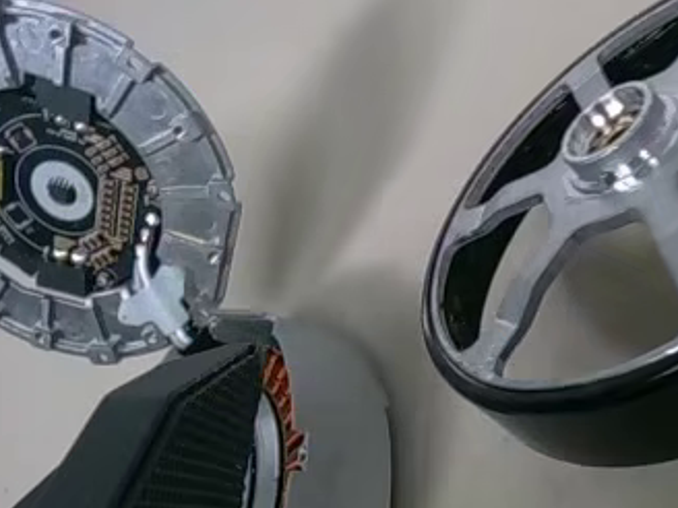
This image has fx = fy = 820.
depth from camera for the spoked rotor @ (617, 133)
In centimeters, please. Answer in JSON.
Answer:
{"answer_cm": 10.5}
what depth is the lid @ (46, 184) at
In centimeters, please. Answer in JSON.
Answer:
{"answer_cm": 20.9}
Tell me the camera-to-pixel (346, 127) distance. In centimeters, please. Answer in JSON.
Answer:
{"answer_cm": 23.9}
